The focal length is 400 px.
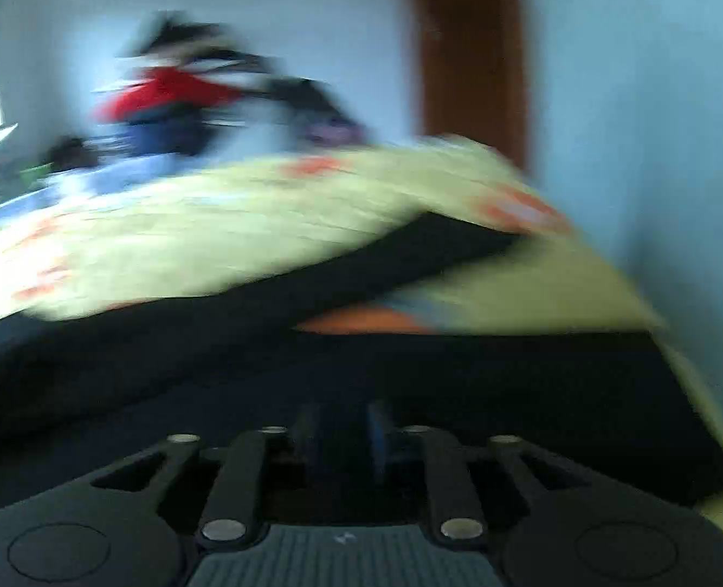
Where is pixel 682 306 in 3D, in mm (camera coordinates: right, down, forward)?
(526, 12, 508)

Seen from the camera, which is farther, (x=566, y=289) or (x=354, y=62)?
(x=354, y=62)

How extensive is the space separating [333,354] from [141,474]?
16.3 cm

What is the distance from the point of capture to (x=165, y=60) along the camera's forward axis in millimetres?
1679

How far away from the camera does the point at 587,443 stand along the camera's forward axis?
149mm

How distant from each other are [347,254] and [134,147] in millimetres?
1769

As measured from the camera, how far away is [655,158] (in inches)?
21.49

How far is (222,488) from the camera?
0.065m

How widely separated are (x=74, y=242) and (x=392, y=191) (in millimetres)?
504

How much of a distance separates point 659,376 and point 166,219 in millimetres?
585

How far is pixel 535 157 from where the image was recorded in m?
1.268

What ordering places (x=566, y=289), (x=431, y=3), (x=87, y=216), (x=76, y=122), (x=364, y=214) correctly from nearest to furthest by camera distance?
(x=566, y=289) < (x=364, y=214) < (x=87, y=216) < (x=431, y=3) < (x=76, y=122)

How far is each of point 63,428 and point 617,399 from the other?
0.320m

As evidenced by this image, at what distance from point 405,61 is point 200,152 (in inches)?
50.07

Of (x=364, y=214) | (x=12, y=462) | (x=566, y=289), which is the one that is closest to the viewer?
(x=12, y=462)

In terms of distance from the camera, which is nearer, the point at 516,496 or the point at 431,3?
the point at 516,496

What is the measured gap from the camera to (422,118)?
2.188 m

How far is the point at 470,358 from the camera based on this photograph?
207 millimetres

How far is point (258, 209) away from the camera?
0.488m

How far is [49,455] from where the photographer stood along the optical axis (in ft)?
0.546

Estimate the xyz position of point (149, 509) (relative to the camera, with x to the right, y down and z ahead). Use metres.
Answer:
(-0.035, 0.035, 0.053)

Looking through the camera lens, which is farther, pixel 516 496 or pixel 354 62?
pixel 354 62

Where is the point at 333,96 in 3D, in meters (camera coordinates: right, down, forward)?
(-0.152, -1.142, 2.144)
